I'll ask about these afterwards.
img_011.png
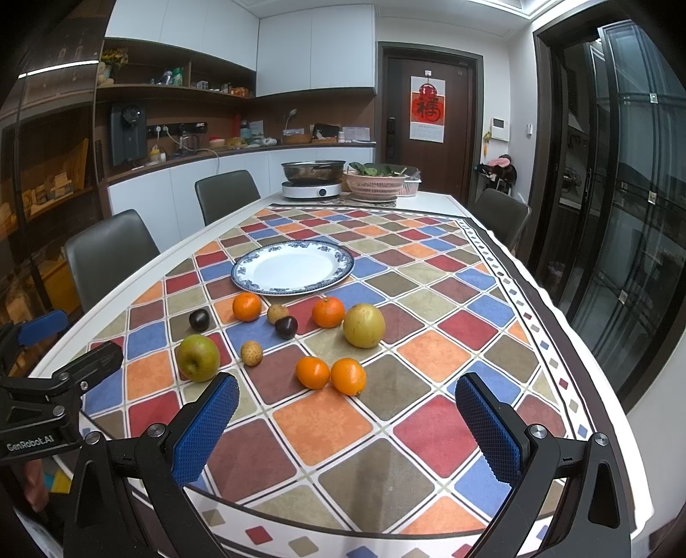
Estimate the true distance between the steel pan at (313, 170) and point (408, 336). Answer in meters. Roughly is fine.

Approx. 0.79 meters.

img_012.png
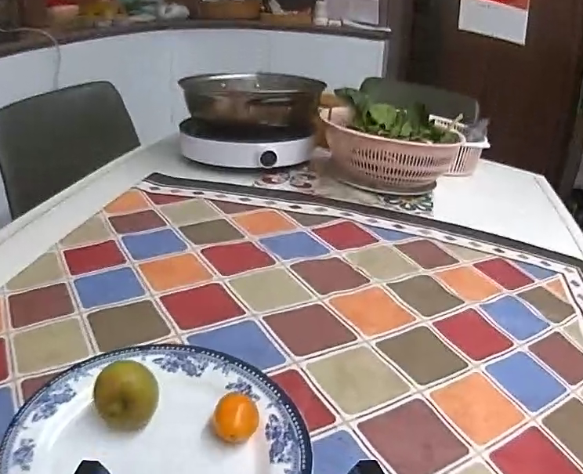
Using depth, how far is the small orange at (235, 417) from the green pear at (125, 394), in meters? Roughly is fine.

Approx. 0.08 meters.

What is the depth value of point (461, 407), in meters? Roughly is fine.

Approx. 0.37 meters.

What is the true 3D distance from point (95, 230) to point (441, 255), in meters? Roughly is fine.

Approx. 0.45 meters.

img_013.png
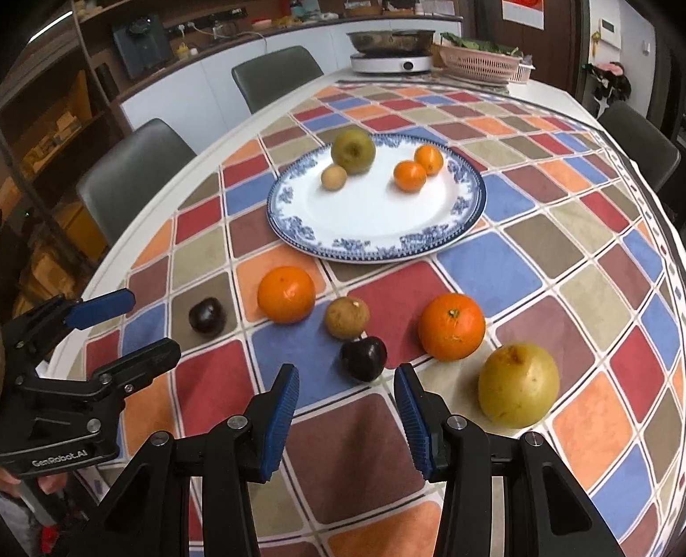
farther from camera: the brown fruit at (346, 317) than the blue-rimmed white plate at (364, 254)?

Nope.

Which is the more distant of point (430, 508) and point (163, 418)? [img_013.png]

Point (163, 418).

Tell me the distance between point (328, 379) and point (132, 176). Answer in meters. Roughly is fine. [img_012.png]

Approx. 0.55 meters.

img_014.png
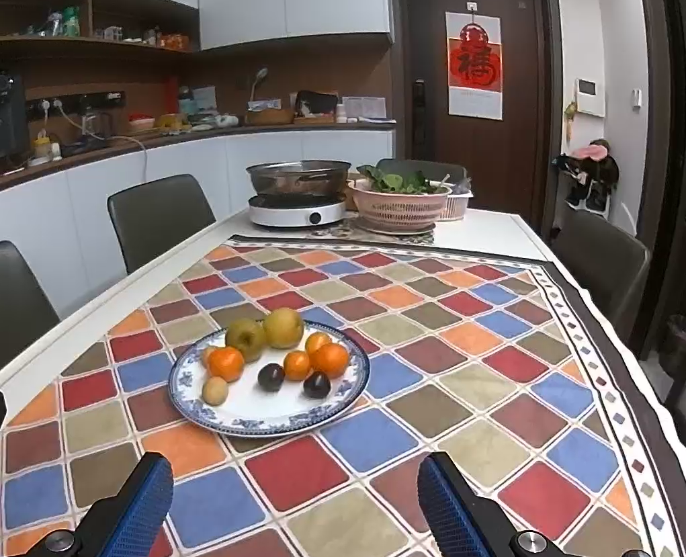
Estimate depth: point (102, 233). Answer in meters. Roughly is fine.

Approx. 1.26 meters.

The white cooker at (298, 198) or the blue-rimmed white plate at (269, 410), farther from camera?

The white cooker.

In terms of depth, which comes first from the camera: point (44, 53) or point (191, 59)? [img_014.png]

Point (44, 53).

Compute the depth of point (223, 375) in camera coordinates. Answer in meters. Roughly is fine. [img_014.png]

Approx. 0.41 meters.

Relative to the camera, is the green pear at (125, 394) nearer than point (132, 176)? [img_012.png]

Yep.

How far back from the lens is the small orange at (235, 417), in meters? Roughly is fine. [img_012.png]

Approx. 0.31 meters.

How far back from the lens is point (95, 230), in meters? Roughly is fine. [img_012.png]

Approx. 0.61 meters.

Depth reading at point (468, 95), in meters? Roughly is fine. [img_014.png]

Approx. 2.27 meters.

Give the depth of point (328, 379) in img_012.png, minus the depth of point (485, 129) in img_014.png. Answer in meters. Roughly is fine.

-1.94 meters.

